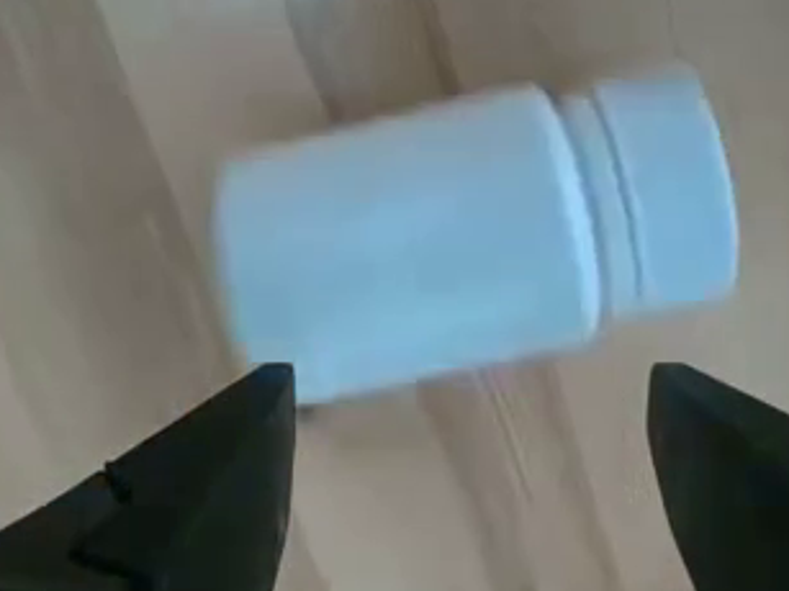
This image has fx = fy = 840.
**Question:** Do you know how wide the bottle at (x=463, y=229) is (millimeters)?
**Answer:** 41

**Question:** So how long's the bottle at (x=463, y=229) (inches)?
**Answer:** 3

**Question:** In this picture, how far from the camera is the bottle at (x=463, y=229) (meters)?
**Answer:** 0.12

